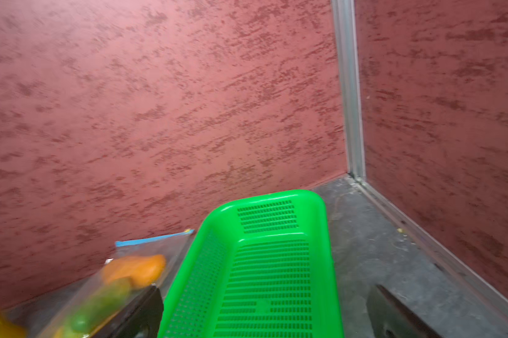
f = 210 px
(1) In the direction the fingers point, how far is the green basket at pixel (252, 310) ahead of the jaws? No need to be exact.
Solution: The forward offset of the green basket at pixel (252, 310) from the gripper's fingertips along the tool axis is 17 cm.
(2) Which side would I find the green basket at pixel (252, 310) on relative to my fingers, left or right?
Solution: Horizontally, the green basket at pixel (252, 310) is offset from the gripper to the left.
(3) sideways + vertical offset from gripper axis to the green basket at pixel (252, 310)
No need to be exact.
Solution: To line the gripper up with the green basket at pixel (252, 310) in its own frame, it should move 2 cm left and 27 cm down.
